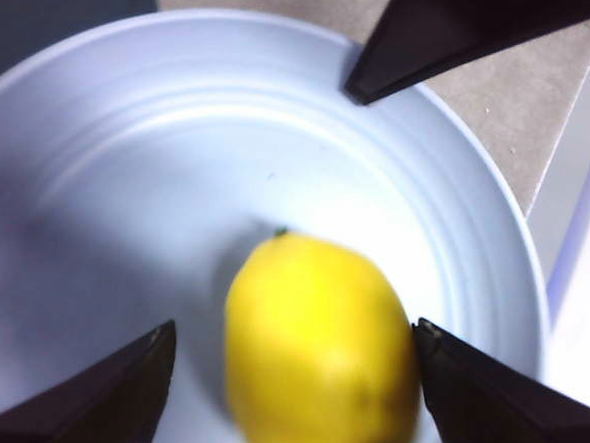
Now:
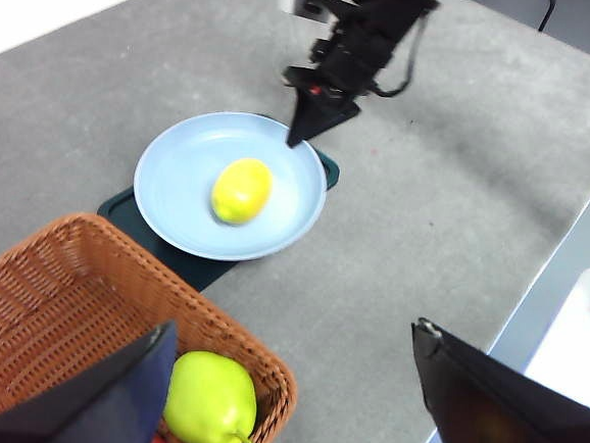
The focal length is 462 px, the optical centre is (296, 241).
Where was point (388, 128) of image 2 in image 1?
out of view
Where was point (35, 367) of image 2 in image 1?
out of view
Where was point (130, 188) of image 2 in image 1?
out of view
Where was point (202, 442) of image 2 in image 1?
out of view
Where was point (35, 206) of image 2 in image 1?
out of view
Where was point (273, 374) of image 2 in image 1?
out of view
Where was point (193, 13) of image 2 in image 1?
out of view
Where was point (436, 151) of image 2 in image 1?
out of view
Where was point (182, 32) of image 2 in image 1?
out of view
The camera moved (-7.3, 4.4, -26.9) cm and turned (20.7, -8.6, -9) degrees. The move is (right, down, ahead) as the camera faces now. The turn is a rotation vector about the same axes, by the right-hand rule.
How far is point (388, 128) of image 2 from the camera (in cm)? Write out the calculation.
Same point in image 1: out of view, so can't triangulate
Depth by eye ≈ 66.7 cm
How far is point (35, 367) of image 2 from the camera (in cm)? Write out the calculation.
Same point in image 1: out of view, so can't triangulate
Depth by eye ≈ 42.3 cm
